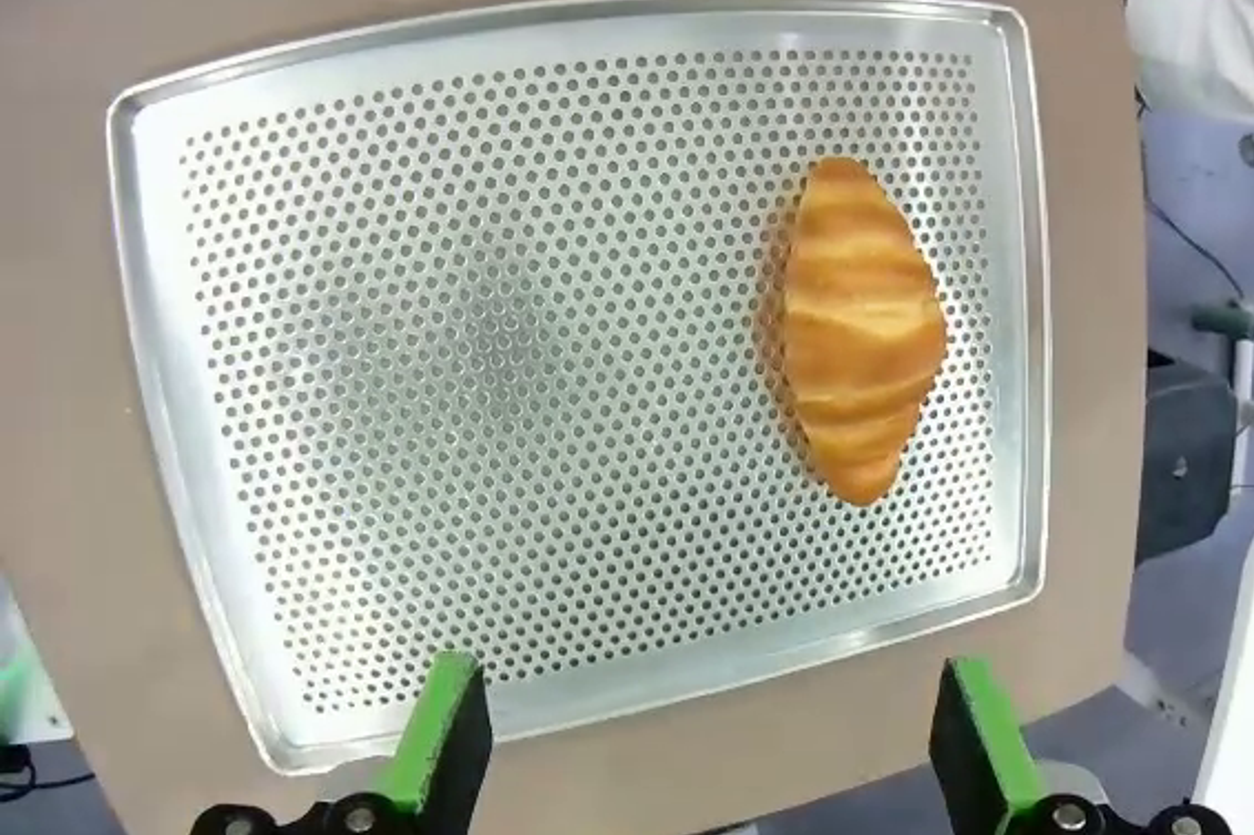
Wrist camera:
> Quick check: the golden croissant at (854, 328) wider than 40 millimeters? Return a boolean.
True
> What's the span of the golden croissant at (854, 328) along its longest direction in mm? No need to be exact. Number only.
141
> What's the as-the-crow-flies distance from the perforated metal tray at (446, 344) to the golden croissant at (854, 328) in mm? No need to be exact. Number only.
159
